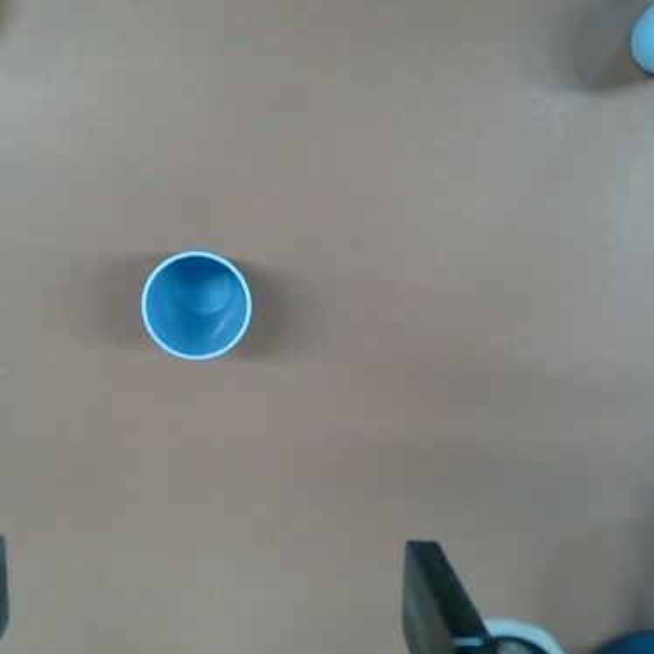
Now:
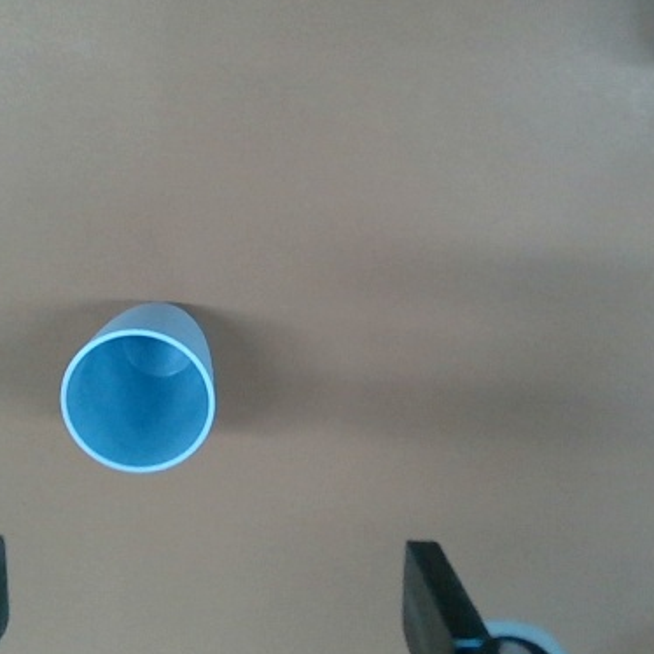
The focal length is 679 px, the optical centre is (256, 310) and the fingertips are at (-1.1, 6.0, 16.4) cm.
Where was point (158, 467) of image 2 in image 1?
[208, 356]
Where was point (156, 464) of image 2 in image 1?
[207, 353]
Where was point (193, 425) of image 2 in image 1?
[234, 326]
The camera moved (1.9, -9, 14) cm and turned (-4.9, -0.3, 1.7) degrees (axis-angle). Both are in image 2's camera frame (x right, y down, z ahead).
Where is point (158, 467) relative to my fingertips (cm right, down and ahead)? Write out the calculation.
Match in image 1: (208, 356)
Lens distortion: small
Corrected for the turn = (208, 356) rotated by (4.9, 0.3, -1.7) degrees = (212, 299)
Disparity in y = 299 - 467 = -168 px
Pixels from centre = 299 - 310 = -11 px
Depth = (focal length * move down - pixels from centre * move ahead) / disparity = (679 * (-9) - (-11) * 14) / (-168) = (-6111 - (-154)) / (-168) = -5957 / (-168) = 35.5 cm
Right of the camera = (x - centre x) * depth / focal length = (158 - 256) * 35.5 / 679 = -5.1 cm
Down from the camera = (y - centre y) * depth / focal length = (467 - 310) * 35.5 / 679 = 8.2 cm
Offset = (right, down, depth) - fingertips = (-5.1, 8.2, 35.5) - (-1.1, 6.0, 16.4) = (-4.0, 2.2, 19.1) cm
Between the fingers? no
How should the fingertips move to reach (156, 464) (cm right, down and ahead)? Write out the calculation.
Match in image 1: (207, 353)
Lens distortion: small
Corrected for the turn = (207, 353) rotated by (4.9, 0.3, -1.7) degrees = (211, 296)
Disparity in y = 296 - 464 = -168 px
Pixels from centre = 296 - 310 = -14 px
Depth = (focal length * move down - pixels from centre * move ahead) / disparity = (679 * (-9) - (-14) * 14) / (-168) = (-6111 - (-196)) / (-168) = -5915 / (-168) = 35.2 cm
Right of the camera = (x - centre x) * depth / focal length = (156 - 256) * 35.2 / 679 = -5.2 cm
Down from the camera = (y - centre y) * depth / focal length = (464 - 310) * 35.2 / 679 = 8.0 cm
Offset = (right, down, depth) - fingertips = (-5.2, 8.0, 35.2) - (-1.1, 6.0, 16.4) = (-4.1, 2.0, 18.8) cm
Between the fingers? no
